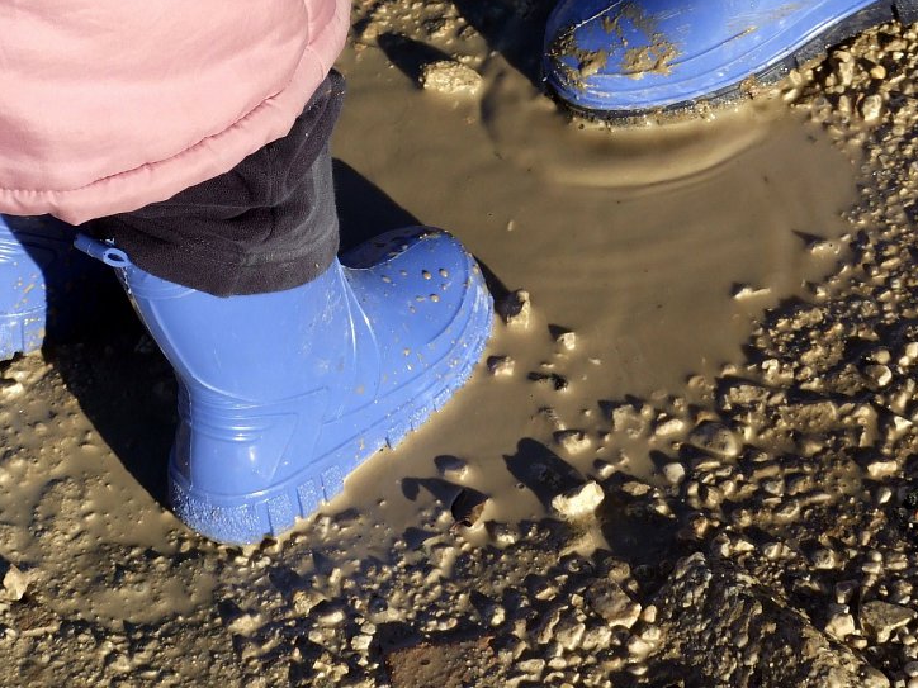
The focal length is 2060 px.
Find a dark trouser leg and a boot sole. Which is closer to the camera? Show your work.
Dark trouser leg: at (246, 216), depth ≈ 80.2 cm
Boot sole: at (860, 23), depth ≈ 102.4 cm
Depths: 80.2 < 102.4
Closer: dark trouser leg
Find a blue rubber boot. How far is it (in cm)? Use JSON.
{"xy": [306, 376], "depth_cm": 89.4}
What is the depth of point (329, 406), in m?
0.91
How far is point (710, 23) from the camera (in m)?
1.00
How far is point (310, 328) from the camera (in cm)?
88.0
